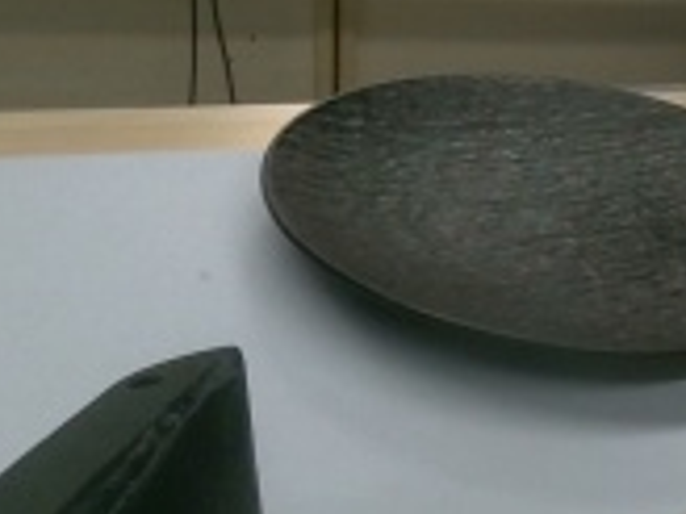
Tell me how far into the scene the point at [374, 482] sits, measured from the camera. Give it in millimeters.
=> 226
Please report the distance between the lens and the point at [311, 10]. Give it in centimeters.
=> 150.1
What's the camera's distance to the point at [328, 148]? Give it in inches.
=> 13.6
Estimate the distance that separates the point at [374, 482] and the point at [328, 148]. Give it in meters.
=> 0.154
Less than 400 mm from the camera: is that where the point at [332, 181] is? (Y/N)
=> Y
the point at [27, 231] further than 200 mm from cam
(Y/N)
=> Y
